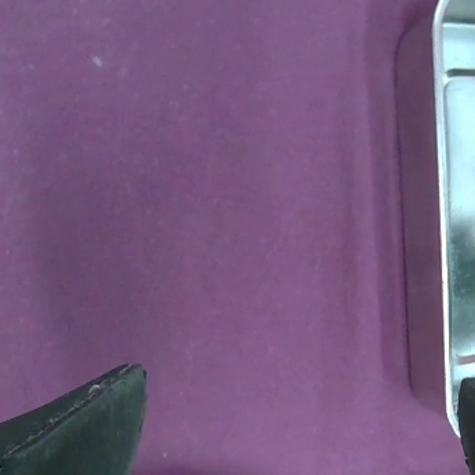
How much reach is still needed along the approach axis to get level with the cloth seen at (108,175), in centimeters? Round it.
The cloth seen at (108,175): 12 cm.
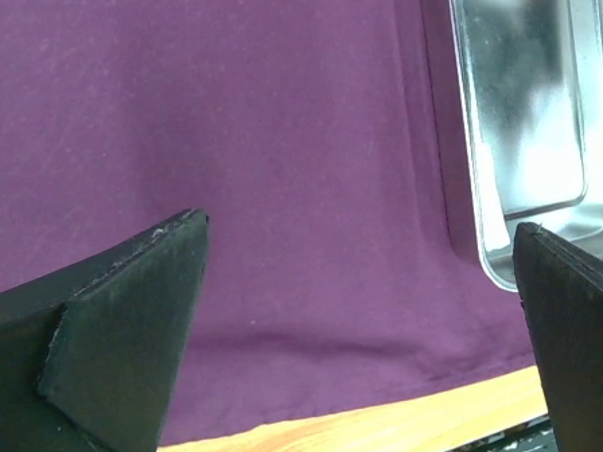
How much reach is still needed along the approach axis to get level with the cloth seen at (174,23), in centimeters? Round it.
The cloth seen at (174,23): 15 cm.
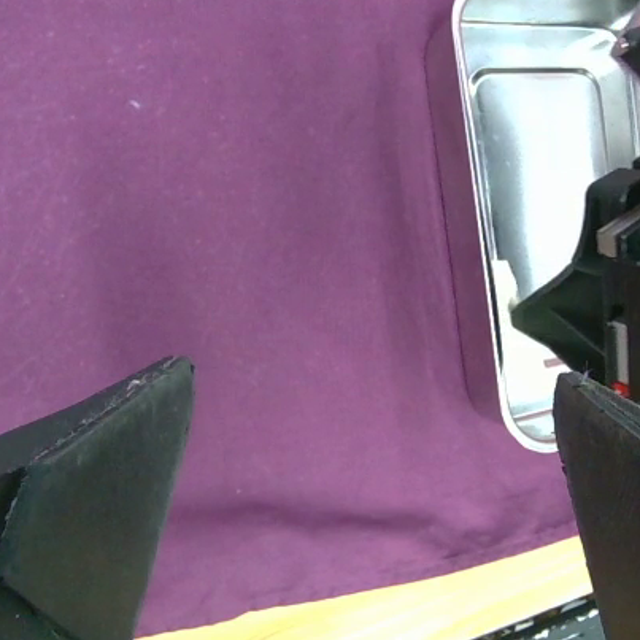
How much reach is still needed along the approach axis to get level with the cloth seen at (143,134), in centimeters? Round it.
The cloth seen at (143,134): 15 cm.
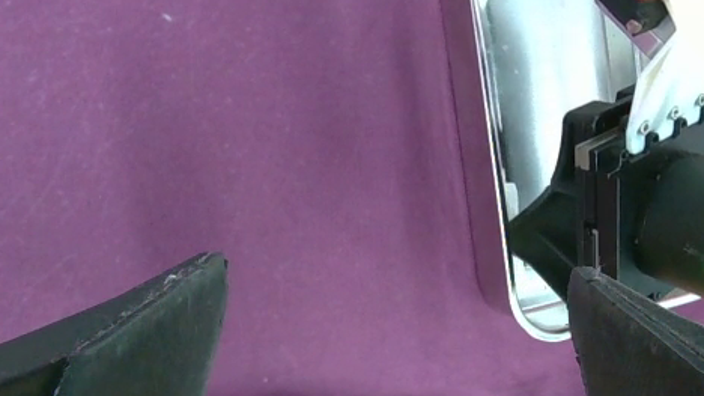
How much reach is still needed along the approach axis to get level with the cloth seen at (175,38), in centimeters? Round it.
The cloth seen at (175,38): 16 cm.
